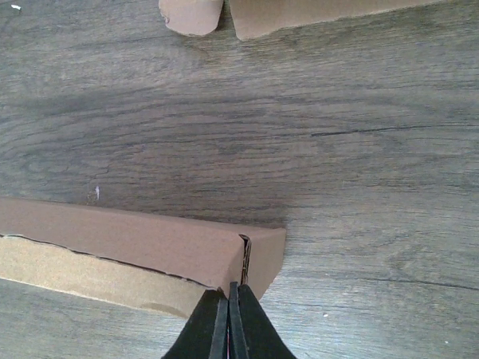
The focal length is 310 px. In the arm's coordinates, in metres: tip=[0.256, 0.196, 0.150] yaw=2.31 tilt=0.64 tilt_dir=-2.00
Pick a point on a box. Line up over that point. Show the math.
Box: pixel (127, 258)
Spot straight below the gripper: (280, 264)
Gap right in the picture ≈ -0.025 m
Gap up in the picture ≈ 0.014 m
Picture right, in the arm's axes = (cos(yaw), sin(yaw)) = (cos(2.31), sin(2.31)) = (-0.674, 0.739)
Picture up, in the arm's axes = (-sin(yaw), cos(yaw)) = (-0.739, -0.674)
Move = gap right · picture right + gap up · picture up = -0.025 · (-0.674, 0.739) + 0.014 · (-0.739, -0.674) = (0.007, -0.028) m
New position = tip + move = (0.256, 0.196) + (0.007, -0.028) = (0.263, 0.168) m
Length of the move = √(0.007² + (-0.028)²) = 0.029 m
Lined up before moving (within 0.02 m)? 0.029 ≥ 0.02, so no
